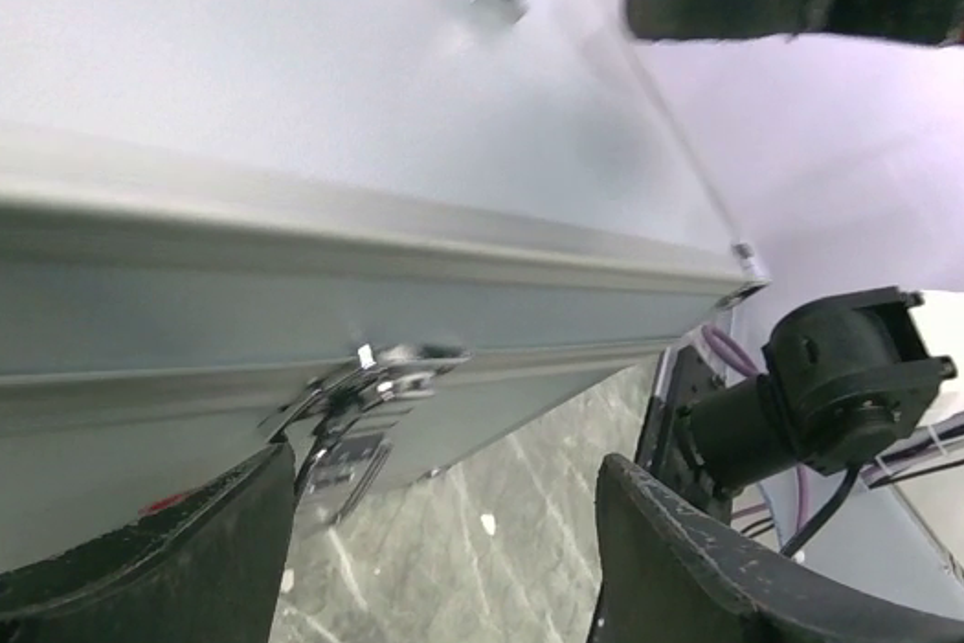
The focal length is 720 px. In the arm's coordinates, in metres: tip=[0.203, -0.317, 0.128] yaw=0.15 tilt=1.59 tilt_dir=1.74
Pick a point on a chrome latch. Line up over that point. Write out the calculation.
Chrome latch: pixel (358, 403)
Where the gripper would land: (201, 625)
Gap right in the picture ≈ -0.020 m, ignoring height (the point only appears right of the landing spot because of the viewpoint)
Gap up in the picture ≈ 0.007 m
Picture right, in the arm's axes = (cos(yaw), sin(yaw)) = (cos(0.15), sin(0.15)) = (0.989, 0.149)
Picture up, in the arm's axes = (-sin(yaw), cos(yaw)) = (-0.149, 0.989)
Move = gap right * picture right + gap up * picture up = -0.020 * (0.989, 0.149) + 0.007 * (-0.149, 0.989) = (-0.021, 0.004) m
Goal = tip + move = (0.203, -0.317) + (-0.021, 0.004) = (0.182, -0.313) m
Length of the move = sqrt((-0.021)^2 + 0.004^2) = 0.021 m
Lined up before the move (within 0.02 m)? 0.021 >= 0.02, so no
